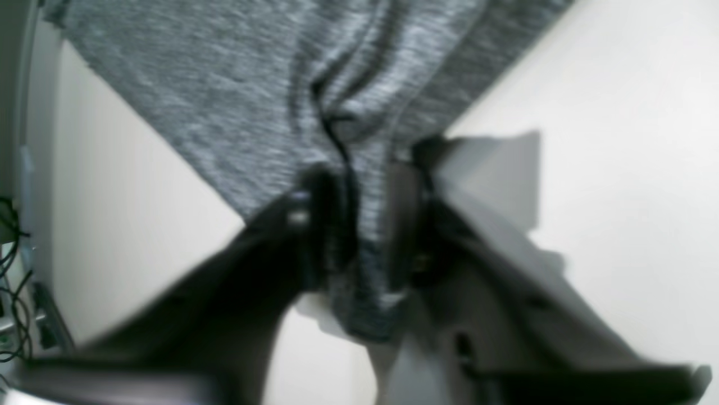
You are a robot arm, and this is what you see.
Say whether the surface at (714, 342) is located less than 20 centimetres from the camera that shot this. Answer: Yep
